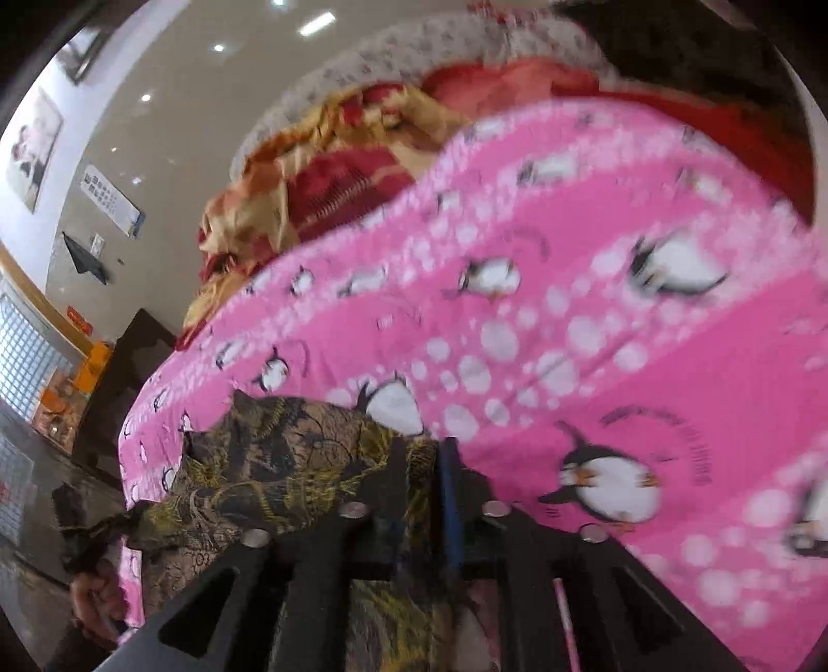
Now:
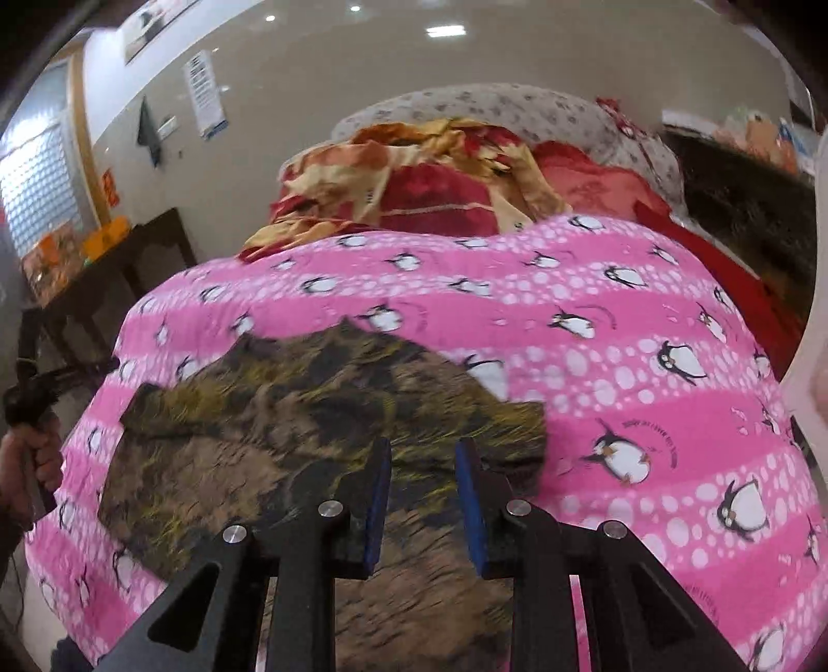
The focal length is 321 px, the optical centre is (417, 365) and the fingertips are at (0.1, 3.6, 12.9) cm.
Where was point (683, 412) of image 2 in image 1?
[706, 364]
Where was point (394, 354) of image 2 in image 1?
[281, 420]
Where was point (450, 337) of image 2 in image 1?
[337, 368]
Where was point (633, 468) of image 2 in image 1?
[629, 500]
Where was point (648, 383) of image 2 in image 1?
[626, 332]
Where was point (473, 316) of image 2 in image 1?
[357, 327]
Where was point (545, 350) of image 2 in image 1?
[450, 339]
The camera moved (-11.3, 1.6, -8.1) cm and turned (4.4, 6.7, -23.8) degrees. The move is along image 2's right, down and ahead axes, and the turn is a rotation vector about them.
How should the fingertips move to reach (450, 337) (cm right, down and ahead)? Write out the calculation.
Same point in image 1: (337, 368)
Lens distortion: small
Corrected for the turn = (337, 368) rotated by (-4.4, -6.7, 23.8) degrees = (298, 351)
Shift in x = 298 - 450 = -152 px
Pixels from centre = 298 - 417 = -119 px
Depth = (focal length * move right - pixels from centre * move ahead) / shift = (321 * (-11.3) - (-119) * (-8.1)) / (-152) = (-3627.3 - 963.9) / (-152) = -4591.2 / (-152) = 30.2 cm
Right of the camera = (x - centre x) * depth / focal length = (450 - 417) * 30.2 / 321 = 3.1 cm
Down from the camera = (y - centre y) * depth / focal length = (337 - 365) * 30.2 / 321 = -2.6 cm
Offset = (right, down, depth) - fingertips = (3.1, -2.6, 30.2) - (0.1, 3.6, 12.9) = (3.0, -6.2, 17.3) cm
Is that point where the fingertips would close? no
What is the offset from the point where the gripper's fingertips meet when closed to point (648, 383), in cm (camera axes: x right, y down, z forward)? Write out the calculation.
Same point in image 1: (626, 332)
Lens distortion: too large to triangulate
Depth: about 21.3 cm
Right of the camera: about 19.0 cm
Down from the camera: about 1.5 cm
Offset = (right, down, depth) - fingertips = (19.0, 1.5, 21.3) - (0.1, 3.6, 12.9) = (18.9, -2.1, 8.4) cm
Is that point where the fingertips would close? no
